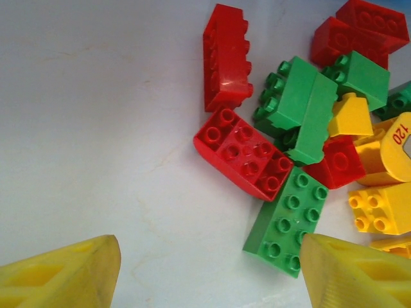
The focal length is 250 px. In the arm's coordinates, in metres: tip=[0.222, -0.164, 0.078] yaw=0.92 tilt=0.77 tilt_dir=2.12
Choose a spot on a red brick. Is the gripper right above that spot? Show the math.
Red brick: pixel (244, 152)
Going straight down, the gripper lands at: (174, 237)
Error right in the image ≈ 0.038 m
Error up in the image ≈ 0.050 m
Image right, in the arm's axes = (cos(yaw), sin(yaw)) = (cos(0.92), sin(0.92)) = (0.606, 0.796)
Image up, in the arm's axes = (-sin(yaw), cos(yaw)) = (-0.796, 0.606)
Move = error right × image right + error up × image up = 0.038 × (0.606, 0.796) + 0.050 × (-0.796, 0.606) = (-0.017, 0.061) m
Target = tip + move = (0.222, -0.164) + (-0.017, 0.061) = (0.205, -0.103) m
Distance to move = √((-0.017)² + 0.061²) = 0.063 m
Lined up (within 0.02 m)? 0.063 ≥ 0.02, so no
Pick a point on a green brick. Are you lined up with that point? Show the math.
Green brick: pixel (287, 221)
Going straight down, the gripper lands at: (174, 237)
Error right in the image ≈ 0.067 m
Error up in the image ≈ 0.008 m
Image right, in the arm's axes = (cos(yaw), sin(yaw)) = (cos(0.92), sin(0.92)) = (0.606, 0.796)
Image up, in the arm's axes = (-sin(yaw), cos(yaw)) = (-0.796, 0.606)
Move = error right × image right + error up × image up = 0.067 × (0.606, 0.796) + 0.008 × (-0.796, 0.606) = (0.034, 0.058) m
Target = tip + move = (0.222, -0.164) + (0.034, 0.058) = (0.256, -0.106) m
Distance to move = √(0.034² + 0.058²) = 0.067 m
Lined up (within 0.02 m)? 0.067 ≥ 0.02, so no
